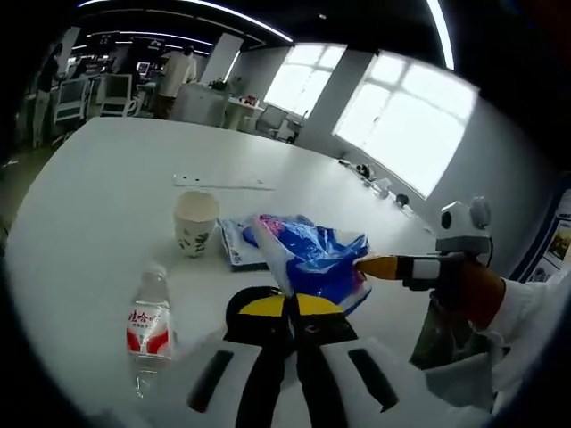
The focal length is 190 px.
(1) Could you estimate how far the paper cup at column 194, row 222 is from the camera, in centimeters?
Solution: 20.8
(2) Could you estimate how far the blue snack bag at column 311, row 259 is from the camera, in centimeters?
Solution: 14.4
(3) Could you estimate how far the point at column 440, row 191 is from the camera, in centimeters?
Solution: 167.9
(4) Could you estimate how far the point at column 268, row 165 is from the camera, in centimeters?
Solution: 71.1
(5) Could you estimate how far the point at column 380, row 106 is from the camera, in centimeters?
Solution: 215.4
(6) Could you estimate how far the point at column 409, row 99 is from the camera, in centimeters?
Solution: 182.1
